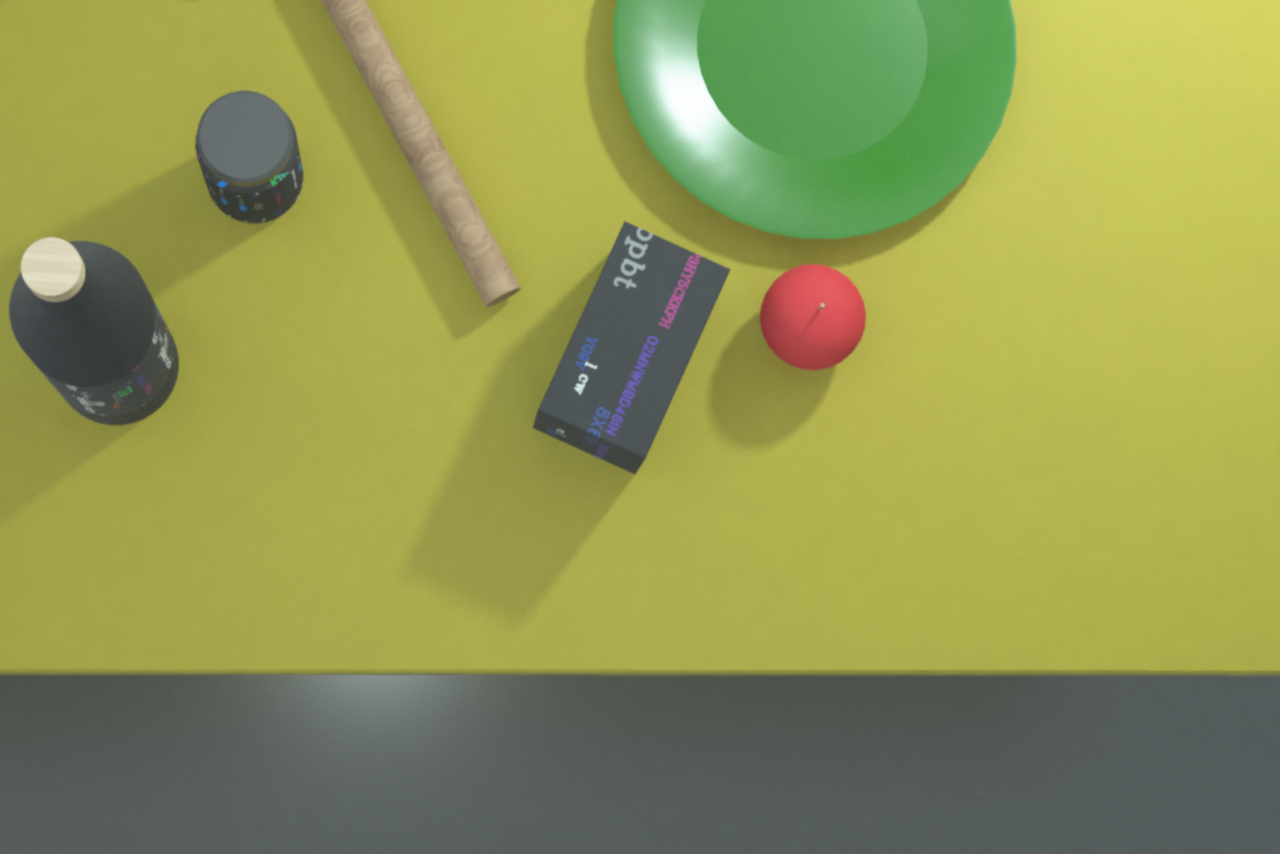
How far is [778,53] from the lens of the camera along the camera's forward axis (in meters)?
1.713

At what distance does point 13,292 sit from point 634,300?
368 mm

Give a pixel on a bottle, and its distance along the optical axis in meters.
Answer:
(93, 330), 1.433 meters

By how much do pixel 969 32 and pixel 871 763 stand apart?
2.839 ft

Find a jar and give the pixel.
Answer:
(249, 157)

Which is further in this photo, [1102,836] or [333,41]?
[1102,836]

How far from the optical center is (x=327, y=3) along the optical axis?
66.04 inches

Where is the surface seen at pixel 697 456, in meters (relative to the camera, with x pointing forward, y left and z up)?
(1.676, -0.036, -0.018)

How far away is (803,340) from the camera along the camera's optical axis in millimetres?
1636

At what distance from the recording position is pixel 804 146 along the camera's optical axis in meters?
1.706

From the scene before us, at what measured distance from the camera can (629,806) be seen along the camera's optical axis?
2361mm

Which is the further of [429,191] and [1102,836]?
[1102,836]

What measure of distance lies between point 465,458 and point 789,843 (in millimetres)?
822

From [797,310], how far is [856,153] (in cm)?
13.3

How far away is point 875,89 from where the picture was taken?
171.5cm

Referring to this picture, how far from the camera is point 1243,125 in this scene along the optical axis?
5.695 ft

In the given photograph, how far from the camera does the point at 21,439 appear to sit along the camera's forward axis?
1.643 metres

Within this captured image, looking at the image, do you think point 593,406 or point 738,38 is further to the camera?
point 738,38

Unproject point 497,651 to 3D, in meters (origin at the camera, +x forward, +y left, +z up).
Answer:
(1.648, 0.088, -0.138)
